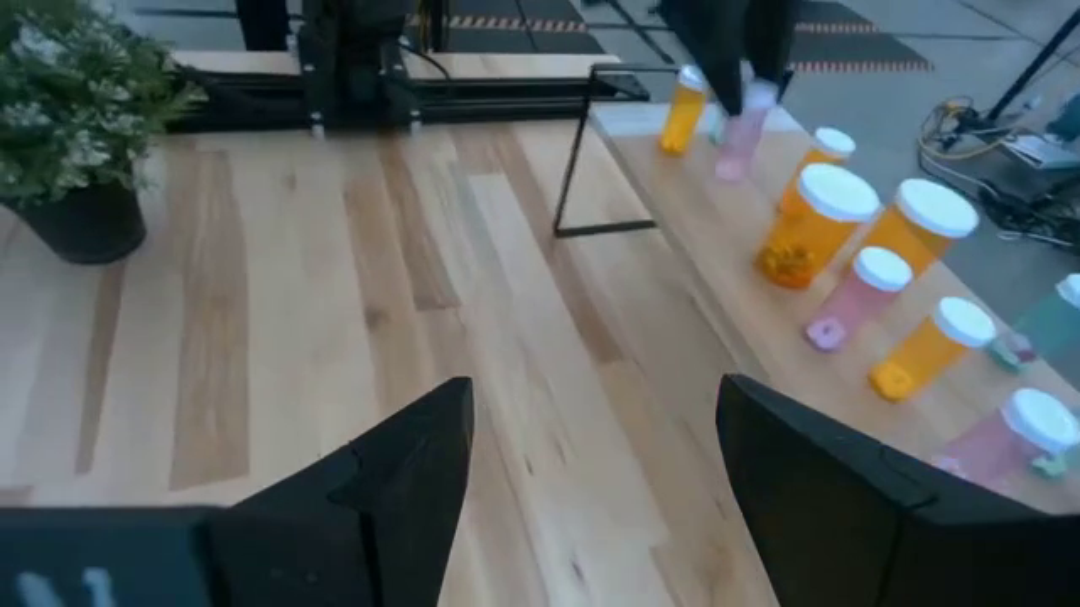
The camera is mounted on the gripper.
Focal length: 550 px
In the real world, the longest dimension of the pink bottle at [880, 277] is about 6.5 cm.
The pink bottle at [880, 277] is approximately 2.5 cm in width.
Between the pink bottle at [880, 277] and the white cap at [935, 208], the more distant from the lens is the white cap.
